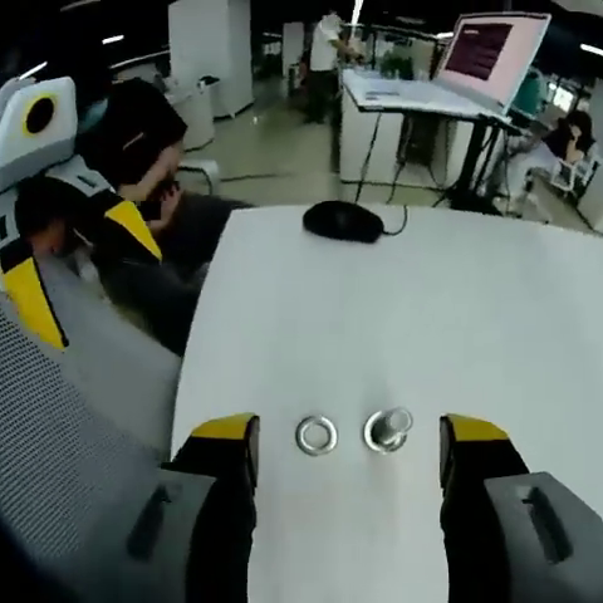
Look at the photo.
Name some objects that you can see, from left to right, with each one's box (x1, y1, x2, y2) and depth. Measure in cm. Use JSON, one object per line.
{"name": "white desk", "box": [166, 84, 215, 151], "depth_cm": 203.1}
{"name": "silver metal ring", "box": [295, 416, 338, 456], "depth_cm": 21.6}
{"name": "black computer mouse", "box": [303, 201, 384, 244], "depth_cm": 34.5}
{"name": "white desk", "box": [339, 69, 508, 187], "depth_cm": 31.3}
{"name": "silver metal ring", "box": [363, 411, 407, 454], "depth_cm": 21.0}

